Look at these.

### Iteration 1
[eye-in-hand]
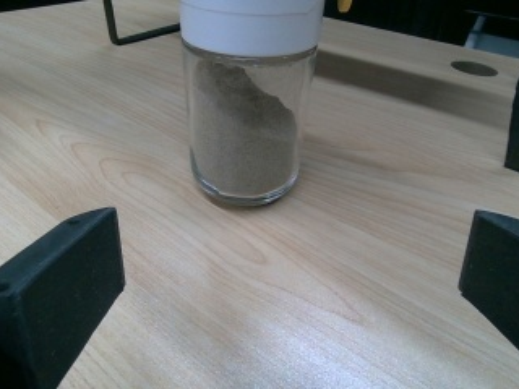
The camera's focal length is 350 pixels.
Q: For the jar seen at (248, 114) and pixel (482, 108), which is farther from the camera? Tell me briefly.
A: It would be pixel (482, 108).
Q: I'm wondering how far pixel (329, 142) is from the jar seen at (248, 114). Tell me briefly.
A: Estimated: 10.3 centimetres.

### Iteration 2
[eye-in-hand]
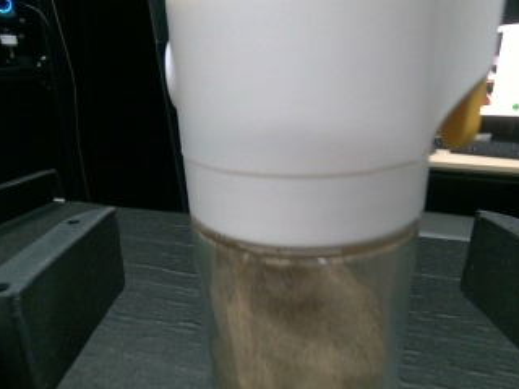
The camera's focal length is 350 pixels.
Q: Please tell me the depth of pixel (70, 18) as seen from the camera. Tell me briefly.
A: Maybe 111.7 centimetres.
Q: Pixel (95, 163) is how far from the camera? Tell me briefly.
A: 128.8 centimetres.
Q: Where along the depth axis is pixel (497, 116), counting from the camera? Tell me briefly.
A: The depth is 158.5 centimetres.

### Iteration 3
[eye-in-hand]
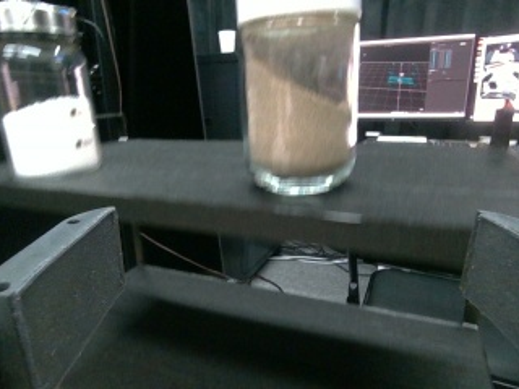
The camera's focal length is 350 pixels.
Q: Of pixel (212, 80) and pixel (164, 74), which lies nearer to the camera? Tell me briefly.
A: It looks like pixel (164, 74) is nearer.
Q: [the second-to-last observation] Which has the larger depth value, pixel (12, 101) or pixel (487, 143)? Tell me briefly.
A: Pixel (487, 143).
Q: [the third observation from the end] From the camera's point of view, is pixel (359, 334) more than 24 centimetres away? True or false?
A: false
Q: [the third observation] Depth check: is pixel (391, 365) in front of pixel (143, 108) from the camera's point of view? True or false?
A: true
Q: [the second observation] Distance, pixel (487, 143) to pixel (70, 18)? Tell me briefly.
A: 165.3 centimetres
